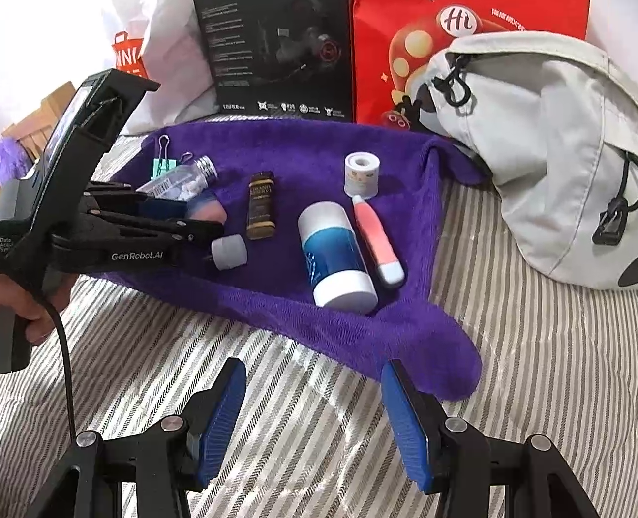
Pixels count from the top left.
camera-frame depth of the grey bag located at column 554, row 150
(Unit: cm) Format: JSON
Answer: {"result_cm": 14.1}
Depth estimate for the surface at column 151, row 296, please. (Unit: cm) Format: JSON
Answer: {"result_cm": 21.0}
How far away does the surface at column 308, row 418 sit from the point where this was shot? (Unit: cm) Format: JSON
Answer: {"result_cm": 15.3}
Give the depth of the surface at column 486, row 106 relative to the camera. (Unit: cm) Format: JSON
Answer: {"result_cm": 17.1}
